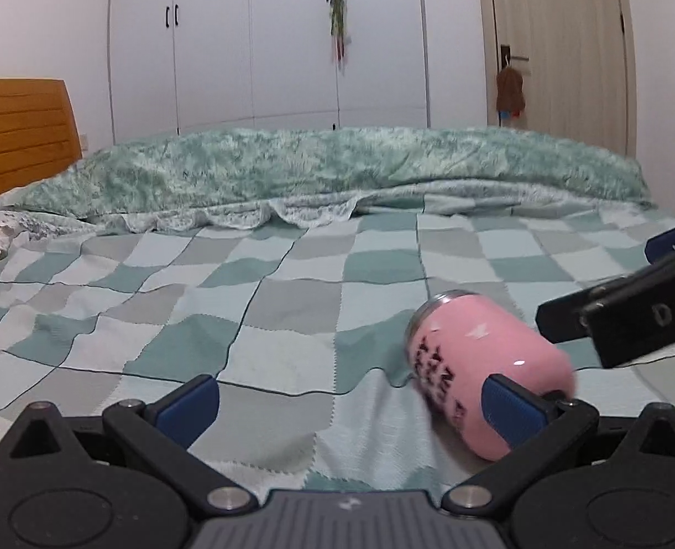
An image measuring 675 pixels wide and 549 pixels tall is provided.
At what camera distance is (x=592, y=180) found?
80.5 centimetres

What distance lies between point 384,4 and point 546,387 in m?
2.043

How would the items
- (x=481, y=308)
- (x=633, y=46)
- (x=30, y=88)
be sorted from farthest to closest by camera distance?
(x=633, y=46) → (x=30, y=88) → (x=481, y=308)

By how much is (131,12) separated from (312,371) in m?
2.406

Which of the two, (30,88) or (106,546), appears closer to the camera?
(106,546)

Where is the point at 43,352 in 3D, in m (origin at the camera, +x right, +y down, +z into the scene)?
(-0.332, 0.087, 0.372)

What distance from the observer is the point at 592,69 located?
5.583 feet

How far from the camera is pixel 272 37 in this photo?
5.918ft

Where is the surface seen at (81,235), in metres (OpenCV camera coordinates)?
(-0.506, -0.077, 0.701)

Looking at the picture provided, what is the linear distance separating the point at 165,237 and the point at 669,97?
231.8 cm

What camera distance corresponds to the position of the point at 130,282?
561 millimetres

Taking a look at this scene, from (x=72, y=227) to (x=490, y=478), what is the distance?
104.2 centimetres

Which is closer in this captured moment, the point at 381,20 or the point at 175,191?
the point at 175,191

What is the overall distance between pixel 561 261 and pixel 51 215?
3.635 feet

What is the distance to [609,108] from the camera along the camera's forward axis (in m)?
1.764

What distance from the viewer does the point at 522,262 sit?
1.790ft

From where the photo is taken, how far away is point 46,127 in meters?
1.375

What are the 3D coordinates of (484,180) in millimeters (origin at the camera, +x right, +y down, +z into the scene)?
(304, -195, 805)

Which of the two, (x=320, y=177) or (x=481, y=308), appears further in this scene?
(x=320, y=177)

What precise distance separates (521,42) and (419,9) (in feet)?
1.785

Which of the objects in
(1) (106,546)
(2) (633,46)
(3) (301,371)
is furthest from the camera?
(2) (633,46)

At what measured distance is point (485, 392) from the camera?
13.7 centimetres

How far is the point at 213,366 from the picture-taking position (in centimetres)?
34.6
